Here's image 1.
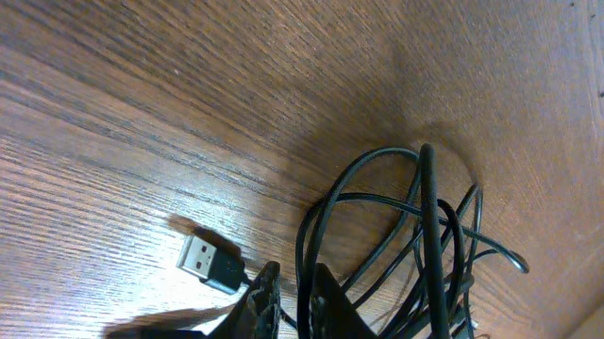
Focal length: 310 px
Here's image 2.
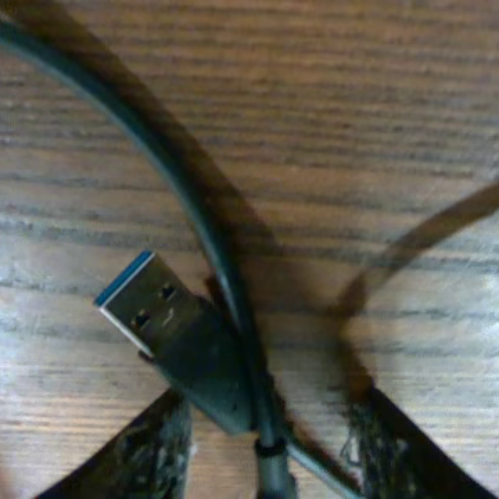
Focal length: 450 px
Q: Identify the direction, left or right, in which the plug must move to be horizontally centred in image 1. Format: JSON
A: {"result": "right"}
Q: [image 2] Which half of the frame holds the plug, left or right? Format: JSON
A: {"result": "left"}
